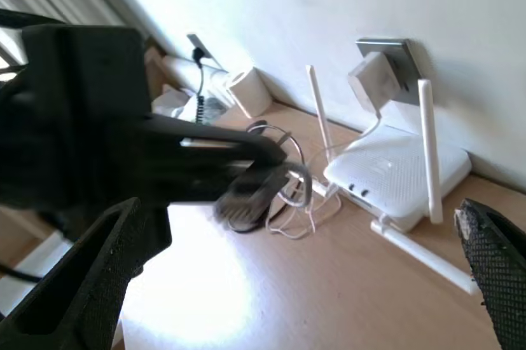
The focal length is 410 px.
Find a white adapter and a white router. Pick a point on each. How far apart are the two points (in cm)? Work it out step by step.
White adapter: at (372, 78), depth ~ 48.5 cm
White router: at (397, 175), depth ~ 51.8 cm
Difference across the image ~ 11.8 cm
Depth difference = 51.8 - 48.5 = 3.3 cm
Total distance = sqrt(difference across the image**2 + depth difference**2) = sqrt(11.8**2 + 3.3**2) = 12.3 cm
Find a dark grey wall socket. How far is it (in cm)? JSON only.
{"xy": [395, 48], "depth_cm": 45.6}
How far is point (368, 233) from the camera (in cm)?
53.8
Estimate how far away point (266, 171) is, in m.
0.148
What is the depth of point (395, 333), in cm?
42.5
